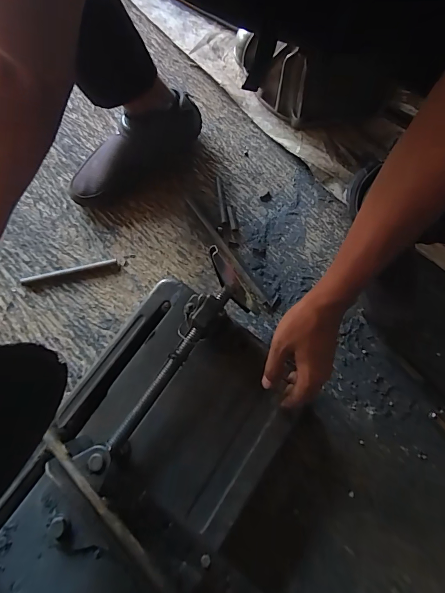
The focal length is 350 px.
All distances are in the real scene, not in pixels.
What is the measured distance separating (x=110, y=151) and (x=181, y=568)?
22.00 inches

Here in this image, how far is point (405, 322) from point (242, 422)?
11.27 inches

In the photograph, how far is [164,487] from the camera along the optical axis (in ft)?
1.53

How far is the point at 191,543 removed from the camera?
18.05 inches

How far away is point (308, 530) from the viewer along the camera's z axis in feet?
1.68

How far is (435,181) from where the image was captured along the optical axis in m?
0.28

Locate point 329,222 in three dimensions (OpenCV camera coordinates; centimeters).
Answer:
(18.8, -13.6, 59.1)

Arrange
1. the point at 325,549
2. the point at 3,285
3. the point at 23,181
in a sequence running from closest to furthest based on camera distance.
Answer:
the point at 23,181 → the point at 325,549 → the point at 3,285

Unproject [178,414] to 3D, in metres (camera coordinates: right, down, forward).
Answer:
(-0.052, 0.136, 0.481)

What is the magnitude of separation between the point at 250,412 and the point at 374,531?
21.6 centimetres

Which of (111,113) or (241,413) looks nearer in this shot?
(241,413)

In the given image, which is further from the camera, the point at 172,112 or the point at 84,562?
the point at 172,112

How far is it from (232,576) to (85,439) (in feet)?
0.71

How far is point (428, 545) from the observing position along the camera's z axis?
19.93 inches

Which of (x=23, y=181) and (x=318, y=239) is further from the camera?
(x=318, y=239)

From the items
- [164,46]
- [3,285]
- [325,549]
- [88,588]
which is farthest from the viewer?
[164,46]

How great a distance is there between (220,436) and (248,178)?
0.41m

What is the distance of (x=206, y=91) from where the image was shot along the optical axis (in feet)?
2.12

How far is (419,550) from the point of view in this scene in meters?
0.51

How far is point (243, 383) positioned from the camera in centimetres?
48.9

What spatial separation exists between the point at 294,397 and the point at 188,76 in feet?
2.05

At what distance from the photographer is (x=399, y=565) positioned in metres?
0.50

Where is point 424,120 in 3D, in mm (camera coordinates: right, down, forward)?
(181, -158, 283)
